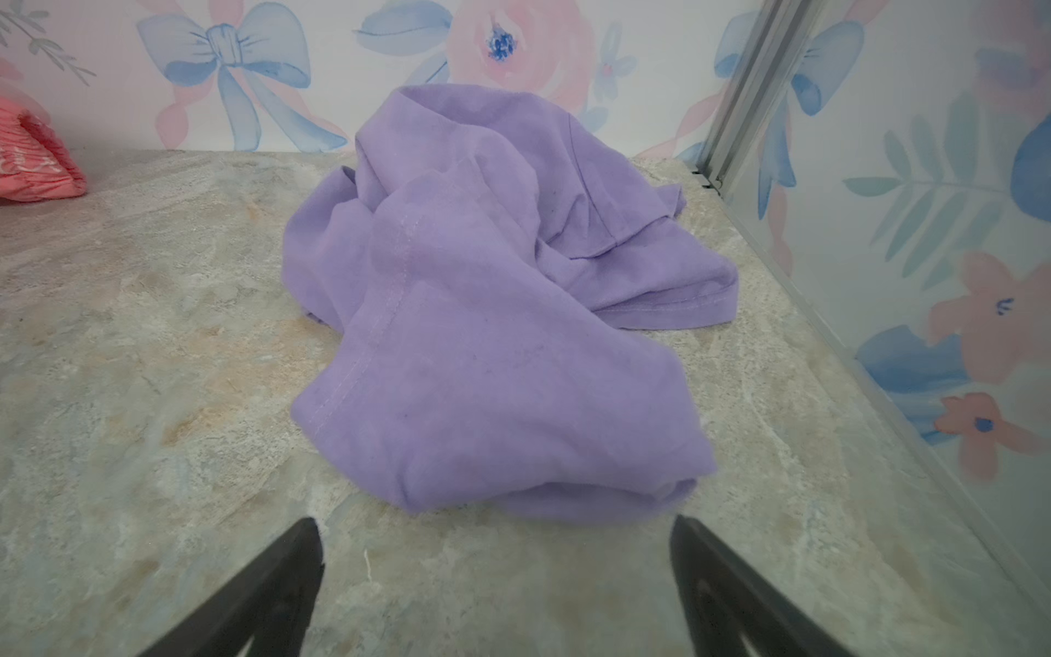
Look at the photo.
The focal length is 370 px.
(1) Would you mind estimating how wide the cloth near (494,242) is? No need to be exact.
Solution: 28 cm.
